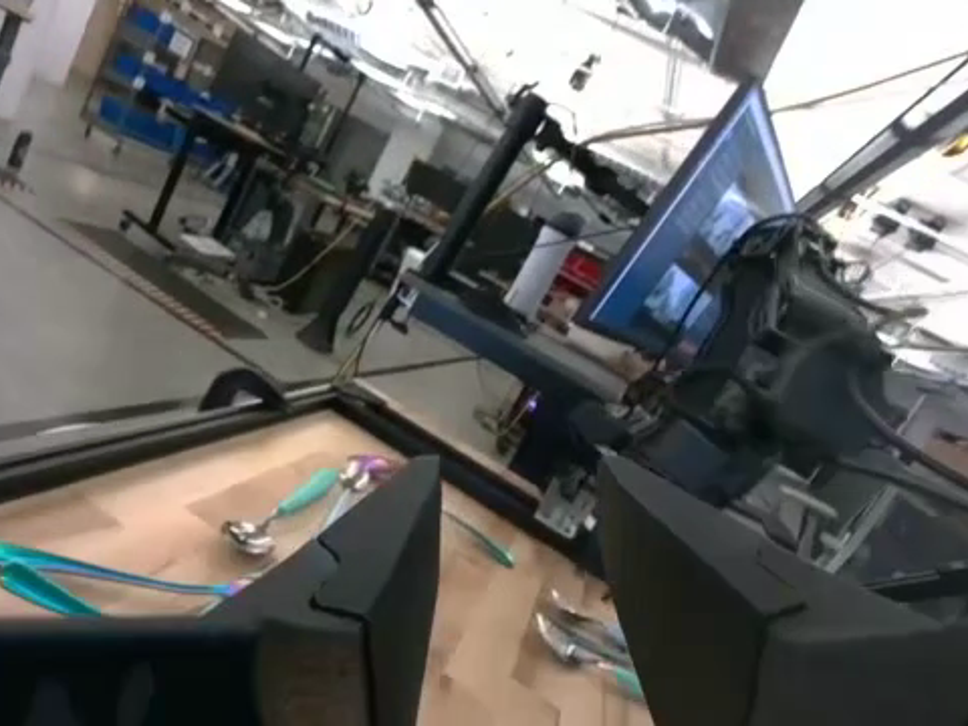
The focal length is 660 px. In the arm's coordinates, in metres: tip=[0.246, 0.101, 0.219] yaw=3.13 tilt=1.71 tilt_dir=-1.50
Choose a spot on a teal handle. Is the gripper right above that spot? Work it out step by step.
Teal handle: pixel (23, 581)
Where the gripper would land: below the image
Offset right in the image ≈ -0.150 m
Offset up in the image ≈ 0.201 m
Image right, in the arm's axes = (cos(yaw), sin(yaw)) = (cos(3.13), sin(3.13)) = (-1.000, 0.012)
Image up, in the arm's axes = (-sin(yaw), cos(yaw)) = (-0.012, -1.000)
Move = offset right × image right + offset up × image up = -0.150 × (-1.000, 0.012) + 0.201 × (-0.012, -1.000) = (0.148, -0.203) m
New position = tip + move = (0.246, 0.101) + (0.148, -0.203) = (0.394, -0.102) m
Distance to move = √(0.148² + (-0.203)²) = 0.251 m
Lined up (within 0.02 m)? 0.251 ≥ 0.02, so no
